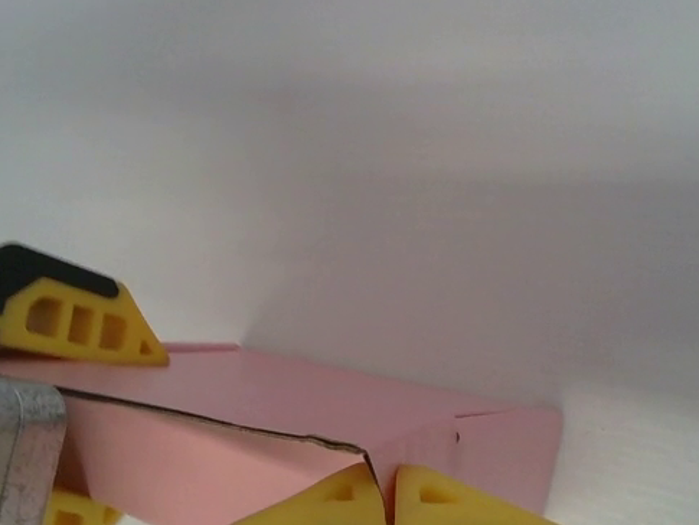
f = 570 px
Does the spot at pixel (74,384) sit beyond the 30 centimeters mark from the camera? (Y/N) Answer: N.
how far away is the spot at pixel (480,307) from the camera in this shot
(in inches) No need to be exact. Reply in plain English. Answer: In camera coordinates, the spot at pixel (480,307) has a depth of 8 inches.
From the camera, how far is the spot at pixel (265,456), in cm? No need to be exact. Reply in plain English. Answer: In camera coordinates, the spot at pixel (265,456) has a depth of 10 centimeters.
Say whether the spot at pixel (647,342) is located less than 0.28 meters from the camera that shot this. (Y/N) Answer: Y.
